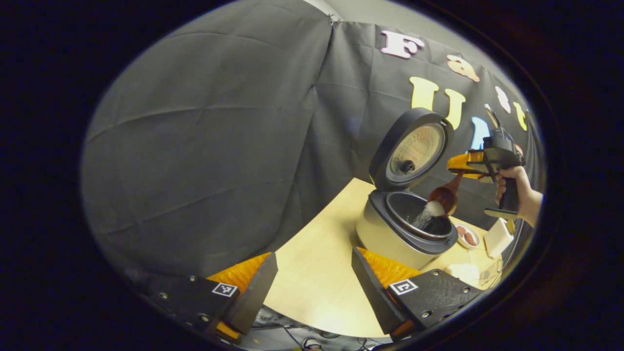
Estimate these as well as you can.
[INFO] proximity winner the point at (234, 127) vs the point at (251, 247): the point at (234, 127)
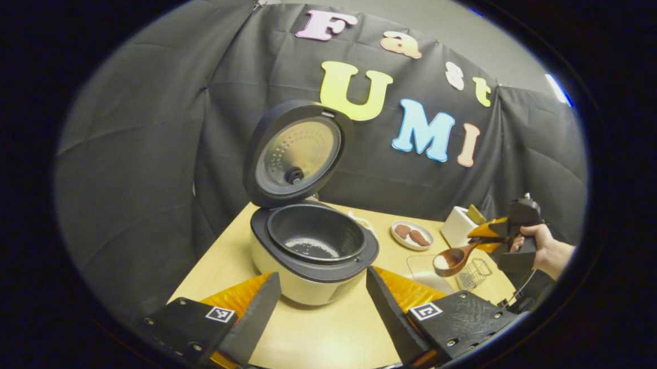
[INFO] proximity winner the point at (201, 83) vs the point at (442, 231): the point at (201, 83)
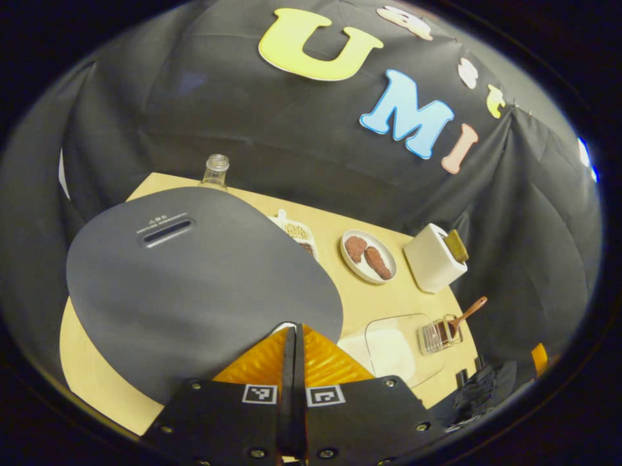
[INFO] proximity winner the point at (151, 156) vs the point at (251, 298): the point at (251, 298)
